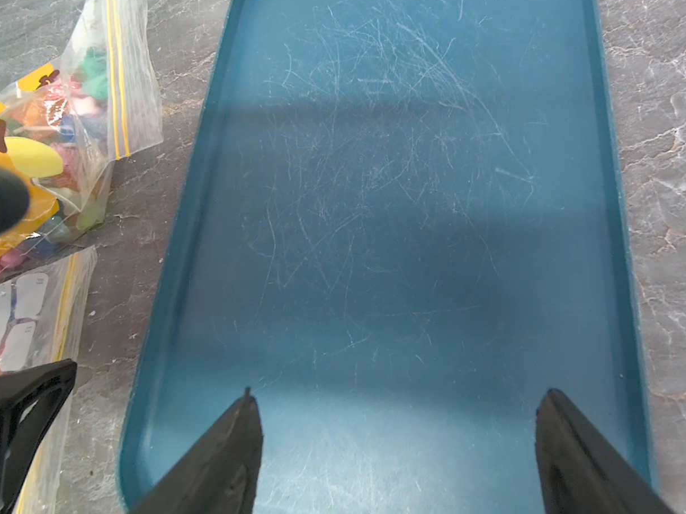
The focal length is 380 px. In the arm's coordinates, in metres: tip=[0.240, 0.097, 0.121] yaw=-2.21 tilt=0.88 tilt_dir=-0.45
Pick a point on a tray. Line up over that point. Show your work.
Tray: pixel (397, 271)
Going straight down, the gripper lands at: (442, 402)
Error right in the image: about -0.023 m
Error up in the image: about 0.065 m
Image right, in the arm's axes = (cos(yaw), sin(yaw)) = (cos(-2.21), sin(-2.21)) = (-0.597, -0.803)
Image up, in the arm's axes = (-sin(yaw), cos(yaw)) = (0.803, -0.597)
Move = error right * image right + error up * image up = -0.023 * (-0.597, -0.803) + 0.065 * (0.803, -0.597) = (0.066, -0.020) m
Target = tip + move = (0.240, 0.097) + (0.066, -0.020) = (0.306, 0.077) m
Distance to move = sqrt(0.066^2 + (-0.020)^2) = 0.069 m
Lined up before the move (within 0.02 m)? 0.069 >= 0.02, so no
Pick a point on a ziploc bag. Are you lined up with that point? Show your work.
Ziploc bag: pixel (77, 115)
Going straight down, the gripper lands at: (442, 402)
Error right in the image: about -0.223 m
Error up in the image: about 0.156 m
Image right, in the arm's axes = (cos(yaw), sin(yaw)) = (cos(-2.21), sin(-2.21)) = (-0.597, -0.803)
Image up, in the arm's axes = (-sin(yaw), cos(yaw)) = (0.803, -0.597)
Move = error right * image right + error up * image up = -0.223 * (-0.597, -0.803) + 0.156 * (0.803, -0.597) = (0.258, 0.086) m
Target = tip + move = (0.240, 0.097) + (0.258, 0.086) = (0.498, 0.183) m
Distance to move = sqrt(0.258^2 + 0.086^2) = 0.272 m
Lined up (within 0.02 m)? 0.272 >= 0.02, so no
